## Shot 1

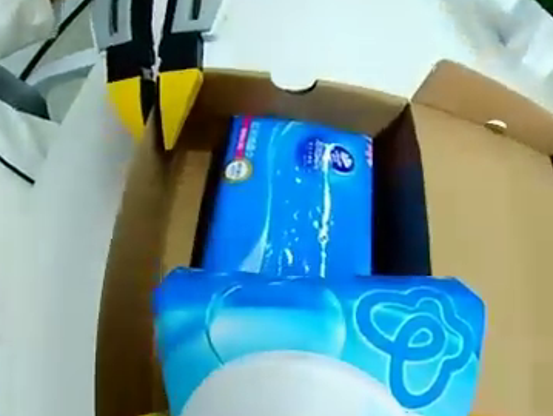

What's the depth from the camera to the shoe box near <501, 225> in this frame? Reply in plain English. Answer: The shoe box near <501, 225> sits about 16.3 cm away.
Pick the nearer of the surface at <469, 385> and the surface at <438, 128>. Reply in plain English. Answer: That's the surface at <469, 385>.
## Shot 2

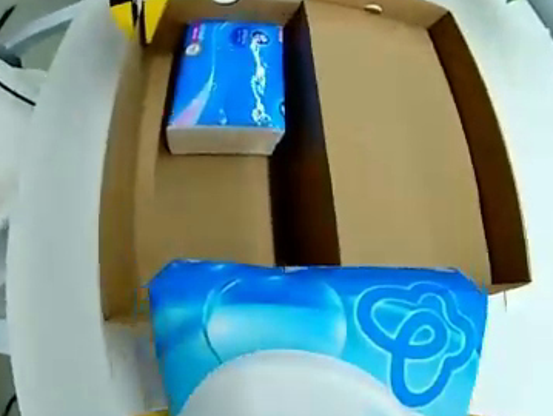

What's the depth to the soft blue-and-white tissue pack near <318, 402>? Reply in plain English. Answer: The soft blue-and-white tissue pack near <318, 402> sits about 5.7 cm away.
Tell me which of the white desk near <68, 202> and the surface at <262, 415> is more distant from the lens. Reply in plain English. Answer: Looks like the white desk near <68, 202>.
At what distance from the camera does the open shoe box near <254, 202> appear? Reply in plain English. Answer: 29.6 cm.
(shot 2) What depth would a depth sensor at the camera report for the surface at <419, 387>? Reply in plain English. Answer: 6.4 cm.
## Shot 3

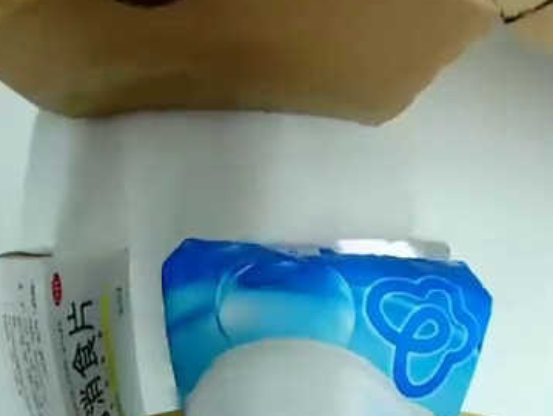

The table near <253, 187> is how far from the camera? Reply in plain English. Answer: 14.1 cm from the camera.
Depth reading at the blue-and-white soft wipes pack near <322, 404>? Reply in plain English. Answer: I'd say 5.6 cm.
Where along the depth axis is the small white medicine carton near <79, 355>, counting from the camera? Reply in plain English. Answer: 8.9 cm from the camera.
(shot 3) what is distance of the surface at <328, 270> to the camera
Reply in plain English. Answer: Approximately 6.4 cm.
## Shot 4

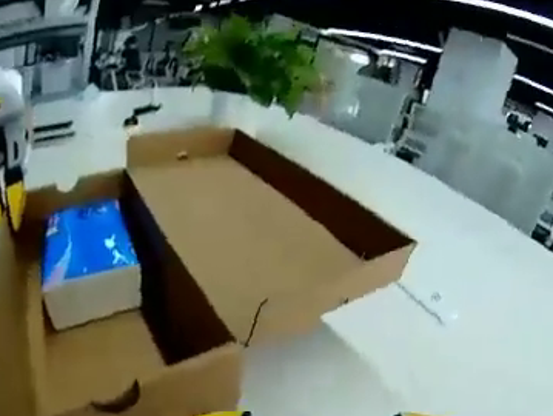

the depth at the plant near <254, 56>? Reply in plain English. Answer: Estimated at 73.7 cm.
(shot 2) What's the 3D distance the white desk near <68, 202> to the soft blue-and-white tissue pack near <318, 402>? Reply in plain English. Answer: Approximately 30.0 cm.
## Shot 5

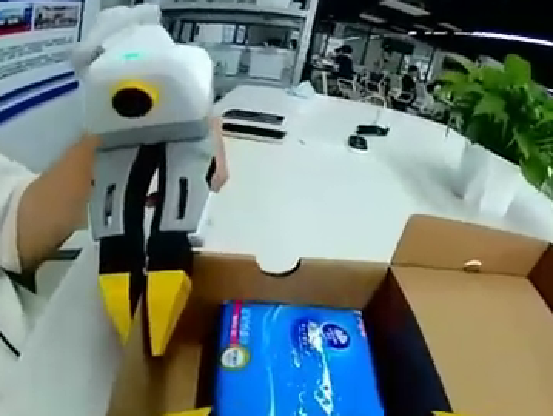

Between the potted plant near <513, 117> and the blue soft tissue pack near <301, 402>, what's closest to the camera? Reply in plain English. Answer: The blue soft tissue pack is the nearer one.
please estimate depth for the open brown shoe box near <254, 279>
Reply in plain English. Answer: Looks like 20.0 cm.
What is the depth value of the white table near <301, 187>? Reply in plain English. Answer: Roughly 52.8 cm from the viewpoint.
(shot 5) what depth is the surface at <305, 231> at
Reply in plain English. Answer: I'd say 41.2 cm.
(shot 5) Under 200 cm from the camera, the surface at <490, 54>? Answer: no
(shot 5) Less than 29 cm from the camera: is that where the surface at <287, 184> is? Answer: no
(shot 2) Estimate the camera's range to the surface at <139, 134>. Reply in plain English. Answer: I'd say 29.6 cm.
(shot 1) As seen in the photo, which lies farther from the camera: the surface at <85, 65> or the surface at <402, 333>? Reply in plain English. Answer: The surface at <85, 65> is the farther one.
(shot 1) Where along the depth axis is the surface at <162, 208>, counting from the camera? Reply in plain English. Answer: 21.8 cm from the camera.
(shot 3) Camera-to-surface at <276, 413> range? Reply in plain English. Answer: That's 5.6 cm.
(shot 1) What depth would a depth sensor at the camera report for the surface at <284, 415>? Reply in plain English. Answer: Depth: 5.7 cm.
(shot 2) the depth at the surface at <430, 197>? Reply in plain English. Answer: 23.4 cm from the camera.
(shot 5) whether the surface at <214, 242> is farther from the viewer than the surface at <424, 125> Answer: no
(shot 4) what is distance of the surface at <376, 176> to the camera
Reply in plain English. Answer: About 83.9 cm from the camera.
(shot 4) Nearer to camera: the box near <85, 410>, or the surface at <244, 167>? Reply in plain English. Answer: I'd say the box near <85, 410>.
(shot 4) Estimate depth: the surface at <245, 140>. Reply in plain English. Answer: Looks like 42.6 cm.
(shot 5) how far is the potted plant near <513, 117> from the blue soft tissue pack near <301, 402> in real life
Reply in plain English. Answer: About 58.9 cm apart.
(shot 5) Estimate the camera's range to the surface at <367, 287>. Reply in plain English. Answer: The surface at <367, 287> sits about 20.4 cm away.
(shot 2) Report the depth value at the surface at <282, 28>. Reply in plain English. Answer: About 30.8 cm from the camera.
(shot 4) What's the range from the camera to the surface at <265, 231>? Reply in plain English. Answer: Its depth is about 28.5 cm.
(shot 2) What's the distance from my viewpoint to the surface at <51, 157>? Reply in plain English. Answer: Maybe 27.6 cm.
